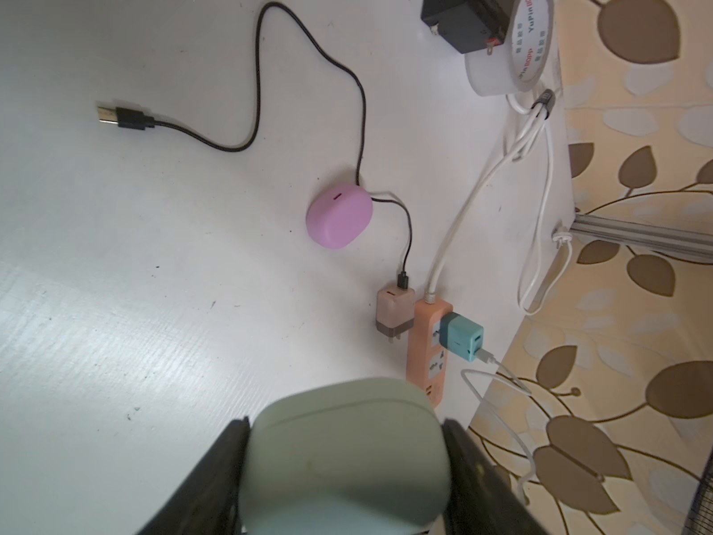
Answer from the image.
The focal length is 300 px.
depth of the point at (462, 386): 564 mm
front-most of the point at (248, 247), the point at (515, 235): the point at (248, 247)
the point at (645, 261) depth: 682 mm
